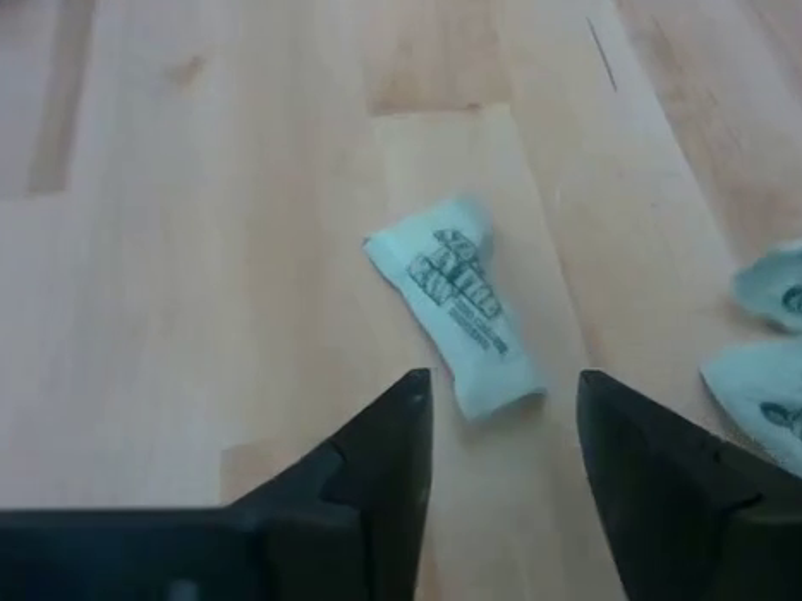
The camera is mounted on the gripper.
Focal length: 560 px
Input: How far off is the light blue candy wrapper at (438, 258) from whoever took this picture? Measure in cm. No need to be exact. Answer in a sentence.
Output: The camera is 14 cm from the light blue candy wrapper at (438, 258).
